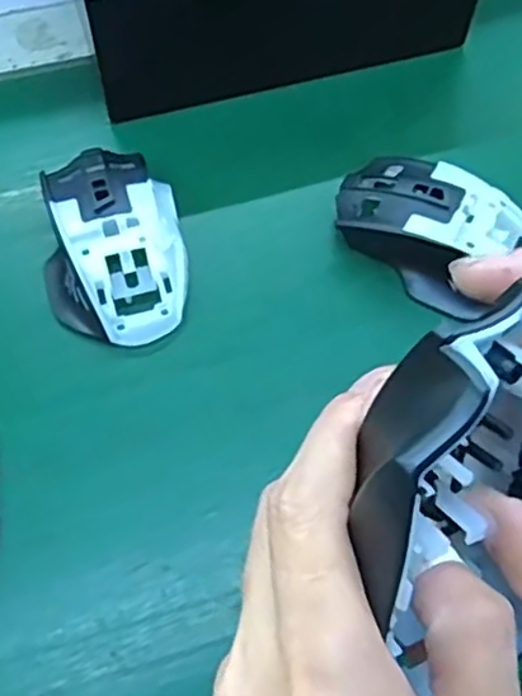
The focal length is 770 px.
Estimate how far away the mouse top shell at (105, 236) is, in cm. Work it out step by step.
Edges: (114, 152), (115, 346)
Real span ≈ 10.1 cm
Apparent span = √((115 − 114)² + (346 − 152)²) = 194 px
Depth = focal length × real span / apparent span = 770 × 10.1 / 194 = 40.1 cm
